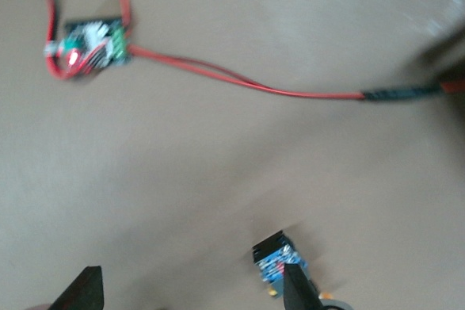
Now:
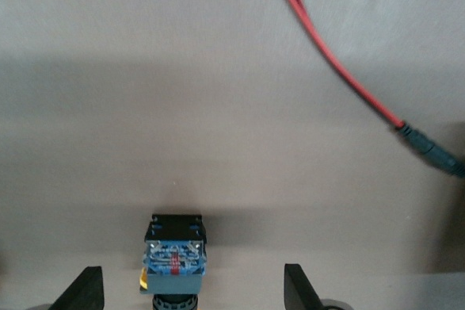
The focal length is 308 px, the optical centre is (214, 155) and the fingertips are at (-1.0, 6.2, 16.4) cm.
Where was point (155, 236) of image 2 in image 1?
[259, 258]
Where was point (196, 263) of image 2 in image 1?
[294, 261]
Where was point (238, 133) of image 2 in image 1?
[267, 168]
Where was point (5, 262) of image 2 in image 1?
out of view
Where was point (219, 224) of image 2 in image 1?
[297, 229]
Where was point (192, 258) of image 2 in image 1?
[289, 259]
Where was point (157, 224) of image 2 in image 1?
[257, 251]
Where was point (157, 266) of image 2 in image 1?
[271, 276]
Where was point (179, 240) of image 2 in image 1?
[274, 252]
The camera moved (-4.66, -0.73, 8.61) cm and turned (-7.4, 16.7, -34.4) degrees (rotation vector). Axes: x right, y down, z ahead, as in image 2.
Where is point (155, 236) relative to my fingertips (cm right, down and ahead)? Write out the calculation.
In image 1: (259, 258)
Lens distortion: small
Without the rotation = (259, 258) rotated by (7.4, -16.7, 34.4) degrees = (120, 200)
Disparity in y = 200 - 236 = -36 px
Pixels from centre = 200 - 155 = 45 px
Depth = (focal length × move down - pixels from centre × move ahead) / disparity = (308 × (-0.73) - 45 × 8.61) / (-36) = (-224.84 - 387.45) / (-36) = -612.29 / (-36) = 17.0 cm
Right of the camera = (x - centre x) × depth / focal length = (155 - 214) × 17.0 / 308 = -3.3 cm
Down from the camera = (y - centre y) × depth / focal length = (236 - 155) × 17.0 / 308 = 4.5 cm
From the fingertips = (right, down, depth) - fingertips = (-3.3, 4.5, 17.0) - (-1.0, 6.2, 16.4) = (-2.3, -1.7, 0.6) cm
Between the fingers? maybe
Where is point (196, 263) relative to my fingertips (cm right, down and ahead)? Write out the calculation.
In image 1: (294, 261)
Lens distortion: small
Without the rotation = (294, 261) rotated by (7.4, -16.7, 34.4) degrees = (147, 219)
Disparity in x = 147 - 196 = -49 px
Pixels from centre = 147 - 214 = -67 px
Depth = (focal length × move right - pixels from centre × move ahead) / disparity = (308 × (-4.66) - (-67) × 8.61) / (-49) = (-1435.28 - (-576.87)) / (-49) = -858.41 / (-49) = 17.5 cm
Right of the camera = (x - centre x) × depth / focal length = (196 - 214) × 17.5 / 308 = -1.0 cm
Down from the camera = (y - centre y) × depth / focal length = (263 - 155) × 17.5 / 308 = 6.1 cm
From the fingertips = (right, down, depth) - fingertips = (-1.0, 6.1, 17.5) - (-1.0, 6.2, 16.4) = (0.0, -0.1, 1.1) cm
Between the fingers? maybe
